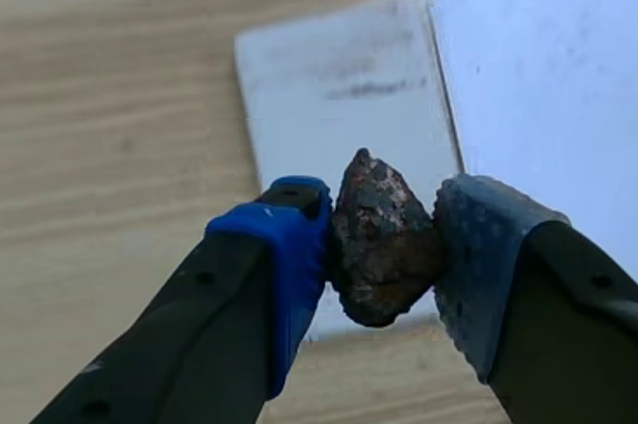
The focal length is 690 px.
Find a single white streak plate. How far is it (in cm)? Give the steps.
Pixel: (345, 117)
Edges: (250, 137), (442, 98)
Span in pixels = sqrt((442 - 250)^2 + (137 - 98)^2) = 196 px
True span ≈ 6.1 cm
Distance from the camera = focal length * true span / span in pixels = 690 * 6.1 / 196 = 21.5 cm
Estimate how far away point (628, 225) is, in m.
0.22
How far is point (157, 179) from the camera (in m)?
0.22
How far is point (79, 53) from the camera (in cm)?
23.0
